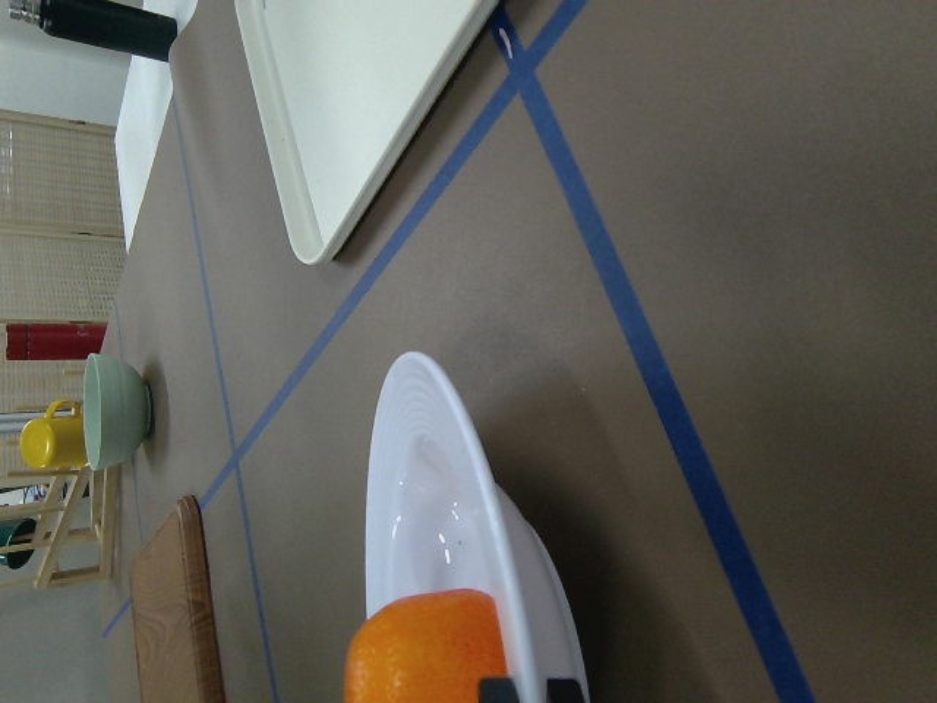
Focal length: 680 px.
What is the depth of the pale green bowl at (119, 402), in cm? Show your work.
Actual size ≈ 11.8 cm
Edge pixels: (117, 359), (117, 463)
Size in pixels = 463 − 359 = 104 px
Depth = focal length × actual size / size in pixels = 680 × 11.8 / 104 = 77.2 cm
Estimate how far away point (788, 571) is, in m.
0.172
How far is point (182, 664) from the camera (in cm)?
61.3
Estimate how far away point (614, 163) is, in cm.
21.8
